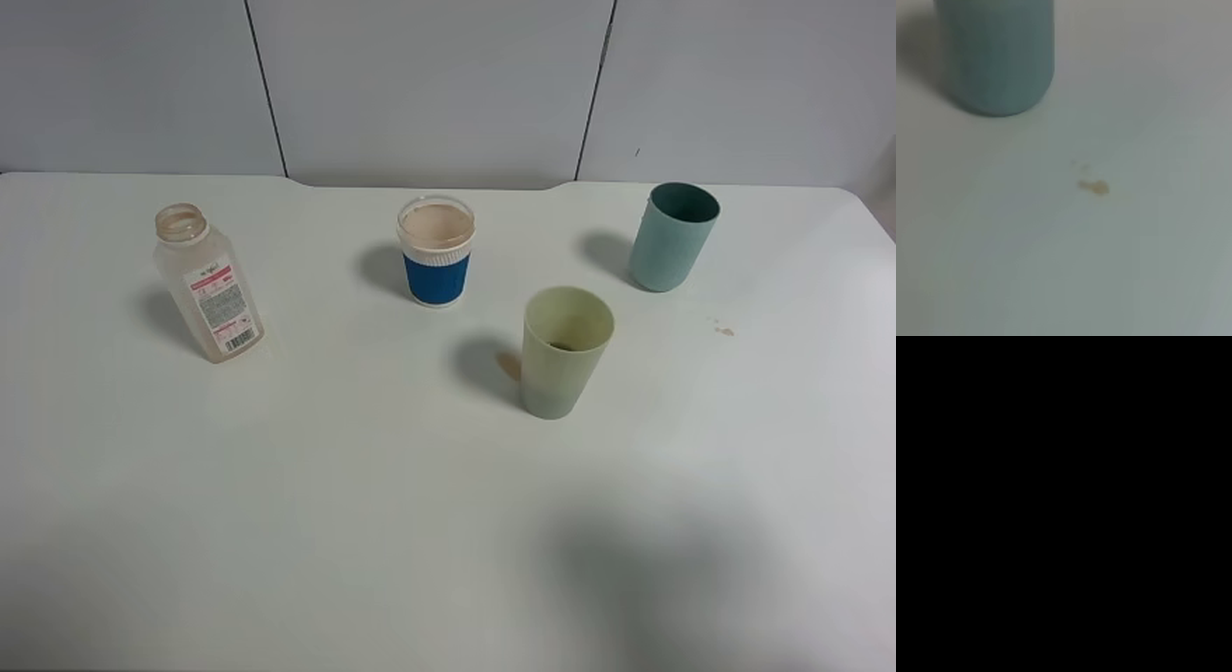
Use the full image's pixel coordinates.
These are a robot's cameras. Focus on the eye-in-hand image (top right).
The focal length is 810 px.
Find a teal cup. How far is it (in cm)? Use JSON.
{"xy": [991, 20], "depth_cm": 43.0}
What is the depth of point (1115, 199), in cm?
45.9
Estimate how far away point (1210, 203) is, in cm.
46.0
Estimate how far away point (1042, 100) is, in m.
0.506
